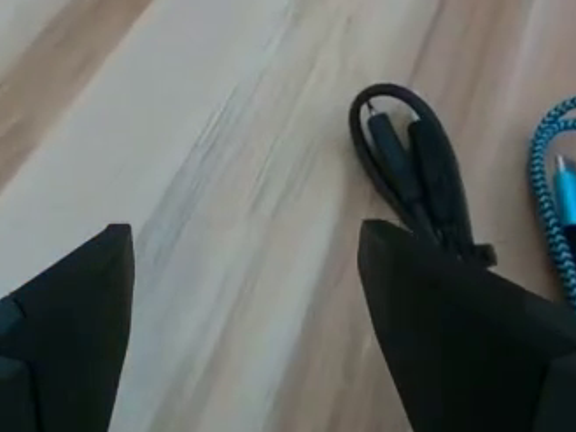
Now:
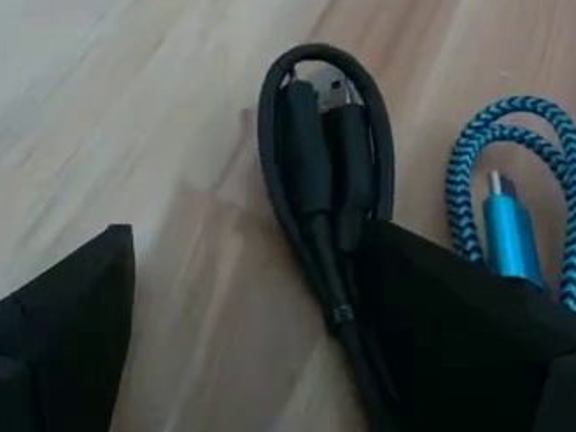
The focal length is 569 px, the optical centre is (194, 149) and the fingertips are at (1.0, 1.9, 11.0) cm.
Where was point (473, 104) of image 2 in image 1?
[545, 100]
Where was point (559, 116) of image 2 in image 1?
out of view
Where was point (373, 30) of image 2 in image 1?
[466, 47]
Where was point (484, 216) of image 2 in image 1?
[554, 186]
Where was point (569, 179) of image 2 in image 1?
out of view
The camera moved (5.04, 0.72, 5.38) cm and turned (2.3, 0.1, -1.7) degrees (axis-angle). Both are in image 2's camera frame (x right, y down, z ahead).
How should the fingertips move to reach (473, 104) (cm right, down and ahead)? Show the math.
In image 1: (545, 100)
Lens distortion: small
With the camera's turn undone = (545, 100) rotated by (-2.3, -0.1, 1.7) degrees = (544, 133)
Shift in x = 544 − 473 = 71 px
Pixels from centre = 544 − 194 = 350 px
Depth = (focal length × move right − pixels from centre × move ahead) ÷ shift = (569 × 5.04 − 350 × 5.38) ÷ 71 = (2867.76 − 1883) ÷ 71 = 984.76 ÷ 71 = 13.9 cm
Right of the camera = (x − centre x) × depth ÷ focal length = (473 − 194) × 13.9 ÷ 569 = 6.8 cm
Down from the camera = (y − centre y) × depth ÷ focal length = (104 − 149) × 13.9 ÷ 569 = -1.1 cm
From the fingertips = (right, down, depth) − fingertips = (6.8, -1.1, 13.9) − (1.0, 1.9, 11.0) = (5.8, -3.0, 2.9) cm
Would the fingertips close on that exact spot? no
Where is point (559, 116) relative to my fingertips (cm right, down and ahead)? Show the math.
In image 1: out of view, so can't triangulate
Estimated depth ≈ 11.8 cm
Right of the camera = (x − centre x) × depth ÷ focal length = (559 − 194) × 11.8 ÷ 569 = 7.6 cm
Down from the camera = (y − centre y) × depth ÷ focal length = (116 − 149) × 11.8 ÷ 569 = -0.7 cm
From the fingertips = (right, down, depth) − fingertips = (7.6, -0.7, 11.8) − (1.0, 1.9, 11.0) = (6.6, -2.6, 0.8) cm
Would the fingertips close on that exact spot? no
